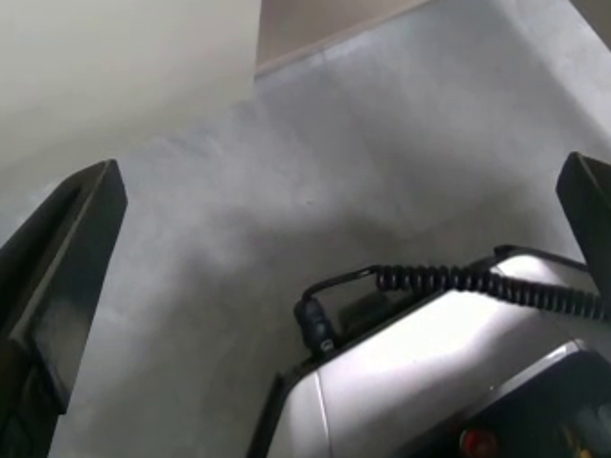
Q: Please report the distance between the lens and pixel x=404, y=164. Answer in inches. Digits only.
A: 28.4
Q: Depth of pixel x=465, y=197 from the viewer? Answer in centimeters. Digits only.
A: 73.0
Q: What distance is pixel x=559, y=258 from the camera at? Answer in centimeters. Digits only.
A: 50.3
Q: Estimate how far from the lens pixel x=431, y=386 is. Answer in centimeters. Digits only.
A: 49.5
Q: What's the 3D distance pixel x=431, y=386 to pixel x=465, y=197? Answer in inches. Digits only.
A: 12.0
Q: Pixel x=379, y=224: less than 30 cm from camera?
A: no
